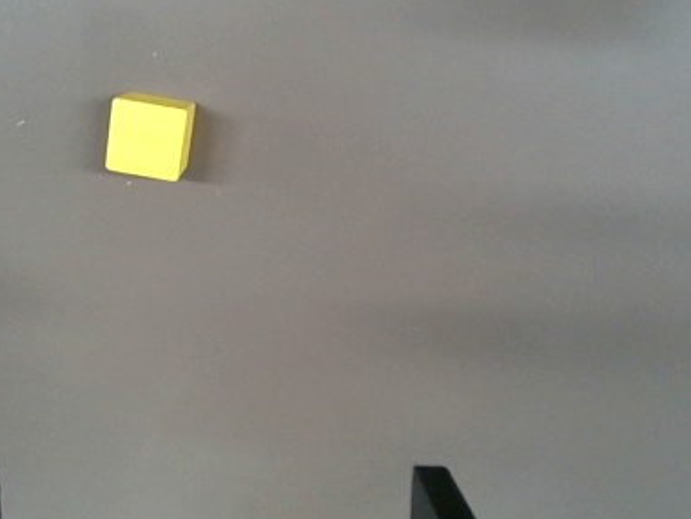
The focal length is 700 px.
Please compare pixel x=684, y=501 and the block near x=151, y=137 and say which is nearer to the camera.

block near x=151, y=137

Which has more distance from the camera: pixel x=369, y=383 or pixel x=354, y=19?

pixel x=369, y=383

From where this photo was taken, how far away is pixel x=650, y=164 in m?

0.532

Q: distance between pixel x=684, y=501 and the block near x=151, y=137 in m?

0.526

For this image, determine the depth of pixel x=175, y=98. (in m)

0.488

